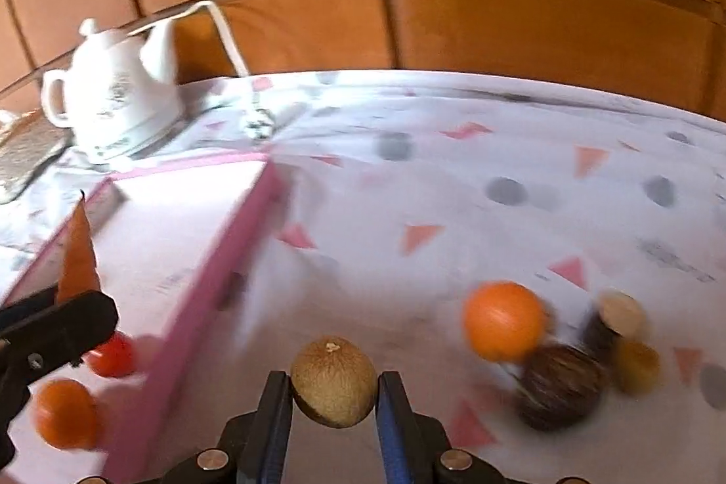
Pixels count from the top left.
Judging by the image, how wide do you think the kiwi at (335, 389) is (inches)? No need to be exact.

About 1 in.

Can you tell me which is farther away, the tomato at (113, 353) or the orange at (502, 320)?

The tomato.

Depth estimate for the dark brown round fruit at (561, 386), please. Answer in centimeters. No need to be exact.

About 15 cm.

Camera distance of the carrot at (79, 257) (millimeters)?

About 133 mm.

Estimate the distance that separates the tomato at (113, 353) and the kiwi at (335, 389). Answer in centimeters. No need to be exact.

About 15 cm.

